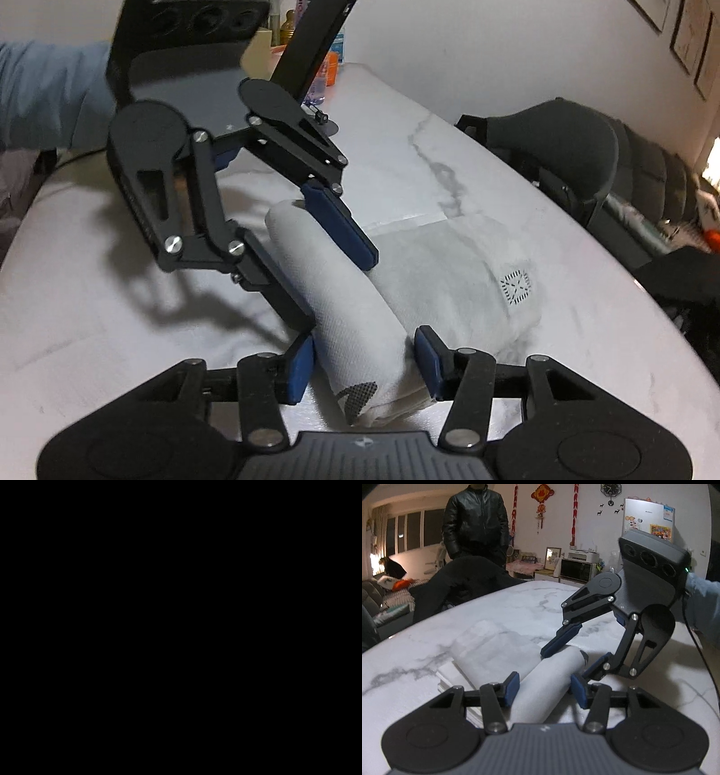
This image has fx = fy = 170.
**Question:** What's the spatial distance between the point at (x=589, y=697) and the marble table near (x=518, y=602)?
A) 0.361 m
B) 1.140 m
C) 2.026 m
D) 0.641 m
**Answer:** A

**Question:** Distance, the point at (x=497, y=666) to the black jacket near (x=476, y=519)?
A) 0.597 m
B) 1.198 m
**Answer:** B

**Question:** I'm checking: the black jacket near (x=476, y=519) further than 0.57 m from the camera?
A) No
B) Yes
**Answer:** B

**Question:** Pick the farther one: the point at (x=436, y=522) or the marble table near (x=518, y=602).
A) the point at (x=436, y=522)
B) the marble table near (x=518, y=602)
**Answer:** A

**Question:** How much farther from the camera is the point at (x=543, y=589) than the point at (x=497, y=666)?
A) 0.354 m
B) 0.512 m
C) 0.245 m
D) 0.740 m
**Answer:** A

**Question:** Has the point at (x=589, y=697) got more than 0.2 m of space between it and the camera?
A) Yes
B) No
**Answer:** B

